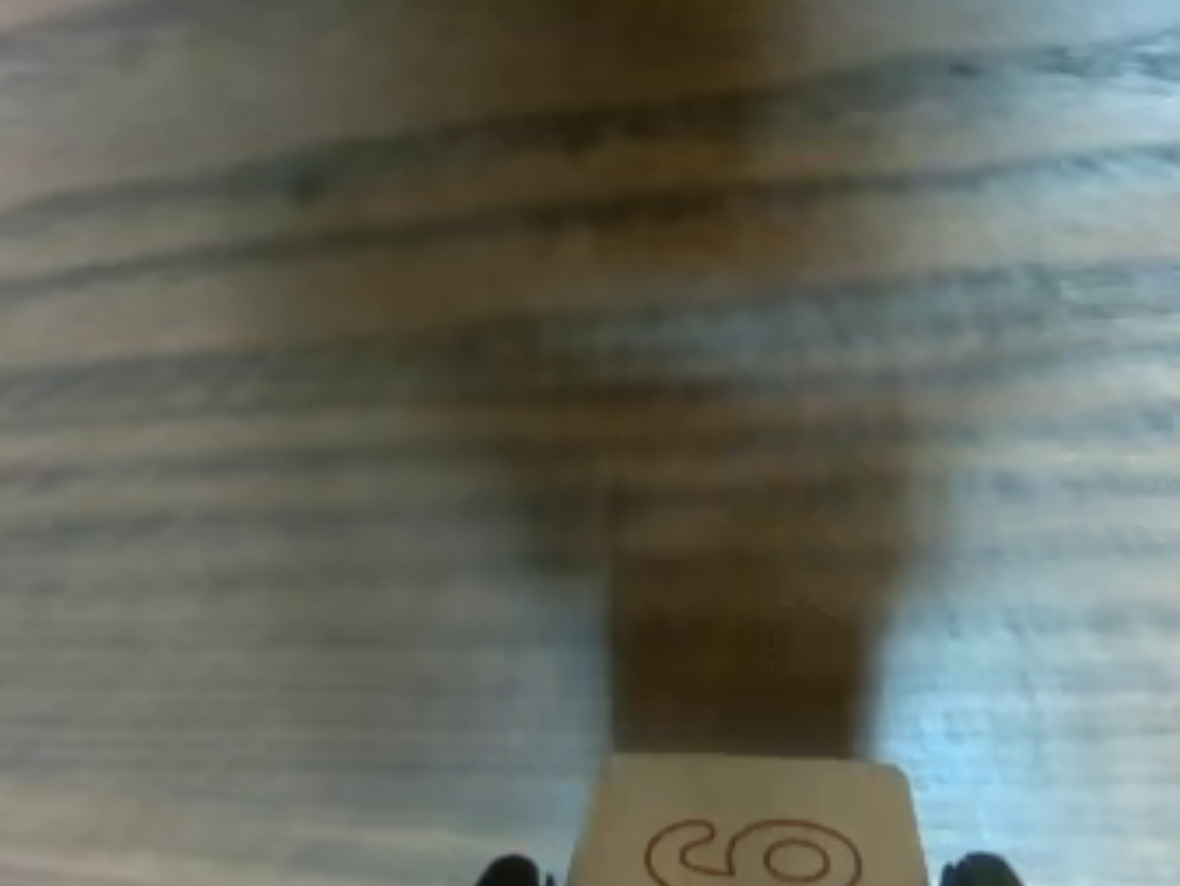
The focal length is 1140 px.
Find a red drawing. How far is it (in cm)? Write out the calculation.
Pixel: (814, 863)
Opposite edges: (649, 866), (859, 866)
Span in pixels = 859 - 649 = 210 px
Actual span ~ 1.7 cm
Depth = focal length * actual span / span in pixels = 1140 * 1.7 / 210 = 9.2 cm
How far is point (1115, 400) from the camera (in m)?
0.103
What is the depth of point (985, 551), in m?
0.111
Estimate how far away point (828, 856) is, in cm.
9.3
